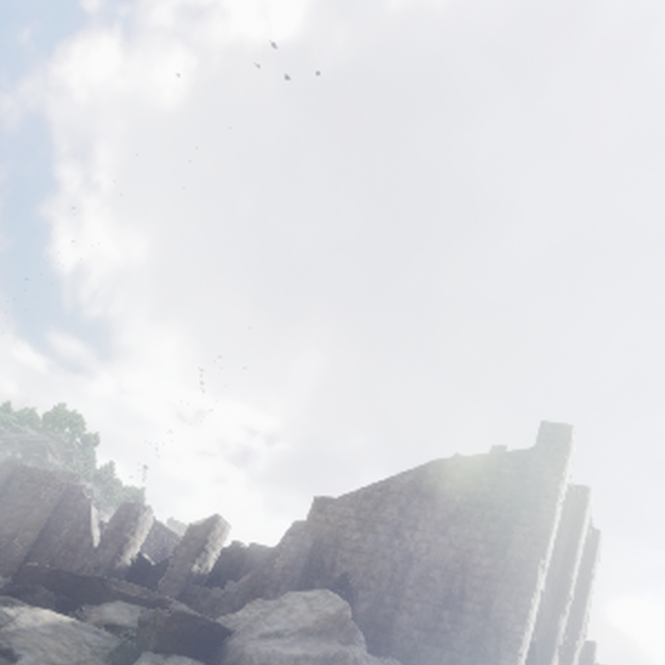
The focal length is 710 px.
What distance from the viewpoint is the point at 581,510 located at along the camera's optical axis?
3023cm

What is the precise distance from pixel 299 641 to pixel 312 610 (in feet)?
5.24

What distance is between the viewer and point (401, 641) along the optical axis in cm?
2499

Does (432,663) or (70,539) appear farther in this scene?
(70,539)

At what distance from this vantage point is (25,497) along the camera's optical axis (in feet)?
126

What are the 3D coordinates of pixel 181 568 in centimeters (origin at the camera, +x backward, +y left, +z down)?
(-3081, 662, 1077)

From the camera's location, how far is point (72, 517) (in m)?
36.1

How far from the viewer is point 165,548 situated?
56.8 m

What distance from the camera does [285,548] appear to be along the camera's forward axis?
29335 millimetres

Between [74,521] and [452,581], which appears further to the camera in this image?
[74,521]

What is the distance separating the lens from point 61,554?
3470 cm

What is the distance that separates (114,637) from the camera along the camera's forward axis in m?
23.4

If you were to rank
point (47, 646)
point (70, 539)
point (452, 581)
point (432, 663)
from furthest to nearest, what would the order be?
point (70, 539)
point (452, 581)
point (432, 663)
point (47, 646)

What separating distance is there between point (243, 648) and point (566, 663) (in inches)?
690

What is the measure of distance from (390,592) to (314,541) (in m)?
4.15

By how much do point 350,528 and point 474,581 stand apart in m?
5.99

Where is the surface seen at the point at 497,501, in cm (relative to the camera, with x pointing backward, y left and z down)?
(-2716, -657, 699)

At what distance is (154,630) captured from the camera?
71.9 feet

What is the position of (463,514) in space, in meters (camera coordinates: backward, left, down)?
(-27.41, -5.29, 7.59)

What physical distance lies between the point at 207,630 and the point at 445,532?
10186 millimetres

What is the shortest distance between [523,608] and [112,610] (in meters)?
15.4

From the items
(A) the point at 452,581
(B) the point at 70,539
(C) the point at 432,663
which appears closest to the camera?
(C) the point at 432,663

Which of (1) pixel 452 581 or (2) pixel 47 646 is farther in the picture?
(1) pixel 452 581
